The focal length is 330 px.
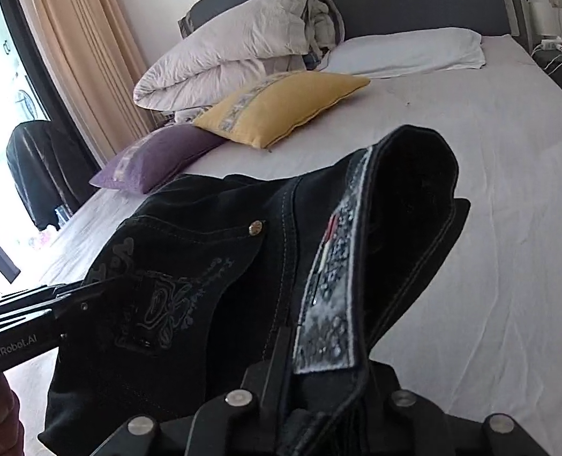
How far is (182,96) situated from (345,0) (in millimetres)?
1078

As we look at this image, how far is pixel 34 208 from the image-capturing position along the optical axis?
1716mm

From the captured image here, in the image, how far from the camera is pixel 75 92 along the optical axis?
6.593ft

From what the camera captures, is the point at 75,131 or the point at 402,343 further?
the point at 75,131

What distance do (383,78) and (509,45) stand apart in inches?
28.96

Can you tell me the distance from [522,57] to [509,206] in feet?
3.796

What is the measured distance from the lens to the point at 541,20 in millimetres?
1164

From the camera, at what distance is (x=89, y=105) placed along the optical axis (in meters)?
2.137

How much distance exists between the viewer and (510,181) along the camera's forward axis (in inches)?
16.52

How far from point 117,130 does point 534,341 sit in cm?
283.8

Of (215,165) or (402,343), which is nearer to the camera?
(402,343)

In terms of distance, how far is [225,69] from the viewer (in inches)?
58.28

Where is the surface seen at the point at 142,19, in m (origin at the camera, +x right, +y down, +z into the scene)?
(-1.299, -1.894, 2.356)

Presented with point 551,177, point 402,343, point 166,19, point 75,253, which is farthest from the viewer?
point 166,19

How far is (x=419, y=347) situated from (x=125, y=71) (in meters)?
2.973

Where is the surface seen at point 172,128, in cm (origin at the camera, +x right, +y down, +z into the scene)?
(-39.7, -36.1, 111.7)

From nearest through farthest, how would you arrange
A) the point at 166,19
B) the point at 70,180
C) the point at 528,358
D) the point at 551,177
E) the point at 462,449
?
the point at 462,449, the point at 528,358, the point at 551,177, the point at 70,180, the point at 166,19

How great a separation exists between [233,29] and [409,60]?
81.4cm

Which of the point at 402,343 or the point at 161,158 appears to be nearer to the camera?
the point at 402,343

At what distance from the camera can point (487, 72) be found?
89.7 centimetres

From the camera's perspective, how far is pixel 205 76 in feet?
5.092

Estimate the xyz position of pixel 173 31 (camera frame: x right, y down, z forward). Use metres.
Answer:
(-0.952, -1.678, 2.358)

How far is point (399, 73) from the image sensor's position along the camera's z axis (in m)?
1.146
